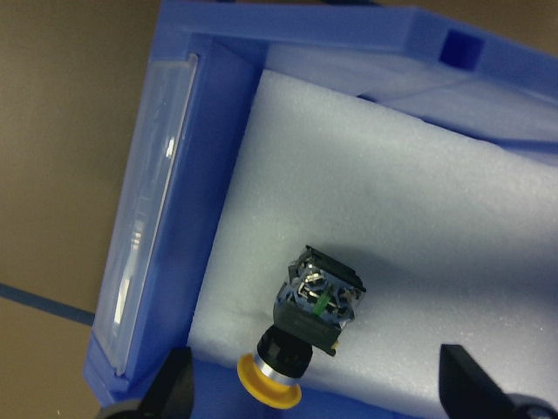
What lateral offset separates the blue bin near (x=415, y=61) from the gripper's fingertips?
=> Just about 2.6 cm to the right.
